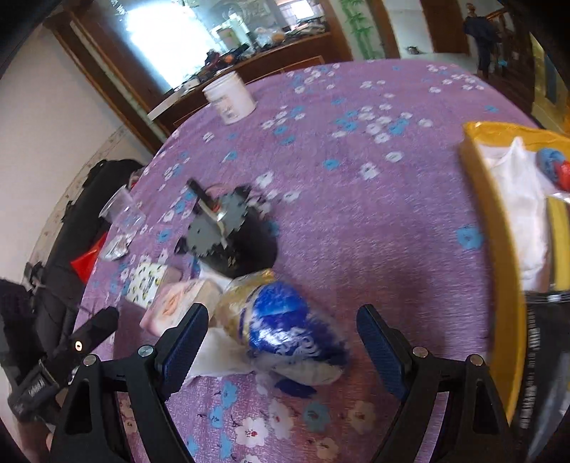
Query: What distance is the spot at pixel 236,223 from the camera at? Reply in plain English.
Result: That's 14.7 centimeters.
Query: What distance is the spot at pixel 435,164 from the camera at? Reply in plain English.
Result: That's 16.4 centimeters.
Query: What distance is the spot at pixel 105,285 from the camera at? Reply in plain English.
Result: That's 30.6 centimeters.
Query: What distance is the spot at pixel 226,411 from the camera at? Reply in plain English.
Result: That's 12.5 centimeters.
